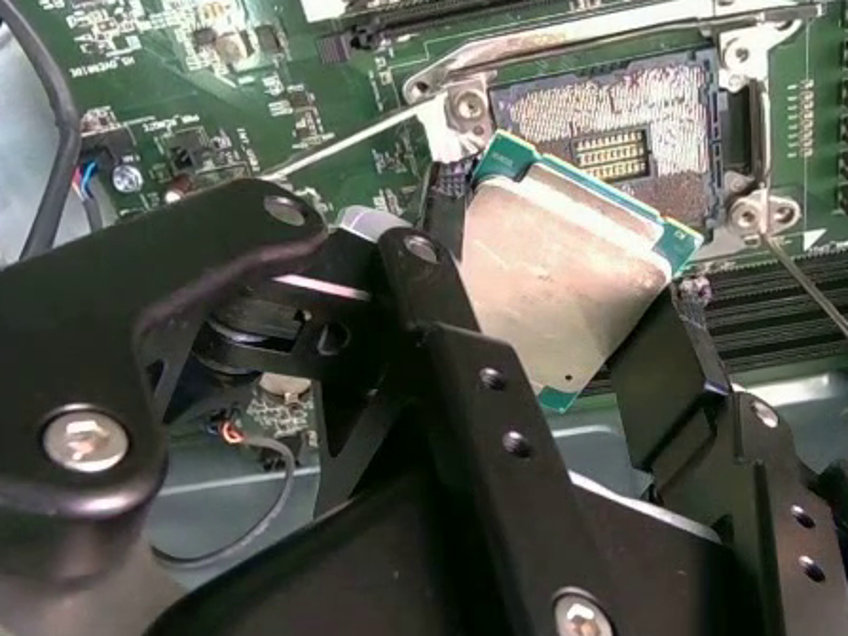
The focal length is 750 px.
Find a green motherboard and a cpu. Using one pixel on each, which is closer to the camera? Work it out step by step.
Green motherboard: at (145, 27), depth ≈ 18.9 cm
Cpu: at (562, 270), depth ≈ 14.6 cm
Depths: 14.6 < 18.9
Answer: cpu
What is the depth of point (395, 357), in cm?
10.2
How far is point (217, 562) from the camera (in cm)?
23.4
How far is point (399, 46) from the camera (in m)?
0.191
